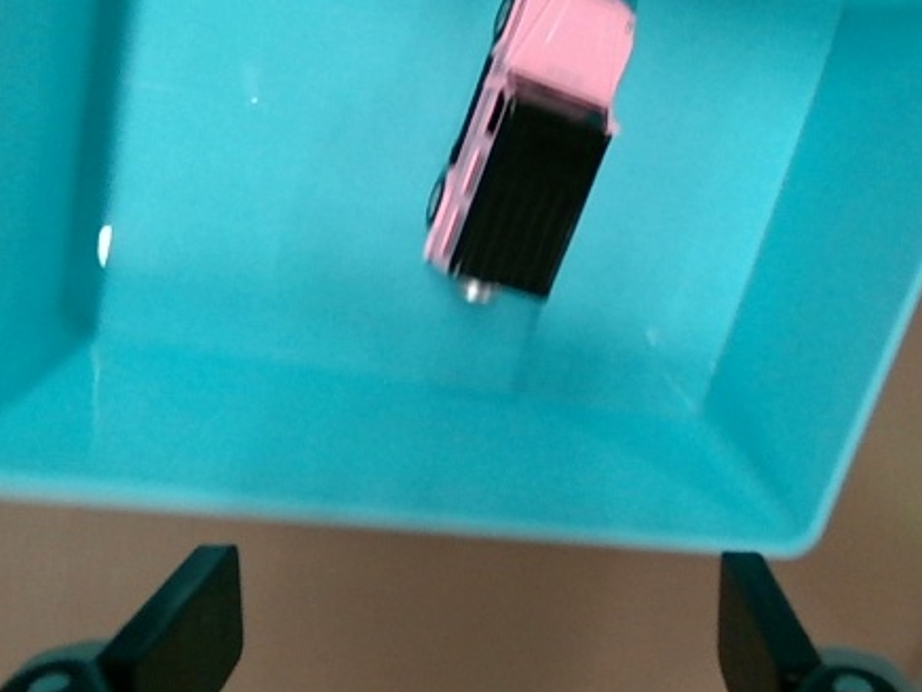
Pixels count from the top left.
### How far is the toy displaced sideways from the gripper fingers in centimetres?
For the toy: 0.8cm right.

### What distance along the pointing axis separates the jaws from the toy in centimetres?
The toy: 15.0cm.

